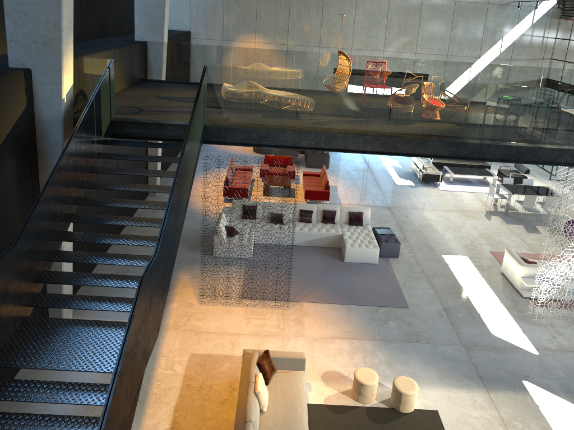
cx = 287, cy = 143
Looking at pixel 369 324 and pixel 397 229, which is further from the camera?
pixel 397 229

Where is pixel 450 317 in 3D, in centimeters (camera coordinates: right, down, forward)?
(347, 368, 1040)

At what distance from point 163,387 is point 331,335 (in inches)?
129

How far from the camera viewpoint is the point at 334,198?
1659 cm

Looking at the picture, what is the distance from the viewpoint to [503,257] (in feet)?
43.2

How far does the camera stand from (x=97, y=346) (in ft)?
19.7

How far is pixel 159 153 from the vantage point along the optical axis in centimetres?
1553

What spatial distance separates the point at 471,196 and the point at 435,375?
10108 millimetres

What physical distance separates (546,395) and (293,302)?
16.0 ft

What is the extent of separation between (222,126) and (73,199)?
9.45ft

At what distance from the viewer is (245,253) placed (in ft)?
39.9

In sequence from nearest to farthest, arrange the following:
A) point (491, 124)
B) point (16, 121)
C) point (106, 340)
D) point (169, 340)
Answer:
point (106, 340) → point (16, 121) → point (169, 340) → point (491, 124)

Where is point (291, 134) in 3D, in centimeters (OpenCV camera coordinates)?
(9, -17, 935)

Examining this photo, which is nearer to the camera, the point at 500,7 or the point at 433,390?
the point at 433,390

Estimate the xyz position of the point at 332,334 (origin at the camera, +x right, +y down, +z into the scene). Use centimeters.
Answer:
(89, 373, 957)

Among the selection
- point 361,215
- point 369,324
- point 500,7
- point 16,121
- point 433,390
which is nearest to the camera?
point 16,121

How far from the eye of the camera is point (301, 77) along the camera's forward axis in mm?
26147

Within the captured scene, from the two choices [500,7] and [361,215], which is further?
[500,7]

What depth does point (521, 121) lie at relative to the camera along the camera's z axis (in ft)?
38.1

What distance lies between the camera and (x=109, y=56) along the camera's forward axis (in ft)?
37.4

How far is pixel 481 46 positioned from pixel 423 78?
180 inches

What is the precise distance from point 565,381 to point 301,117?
30.6 feet

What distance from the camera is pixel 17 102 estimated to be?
7.53 meters
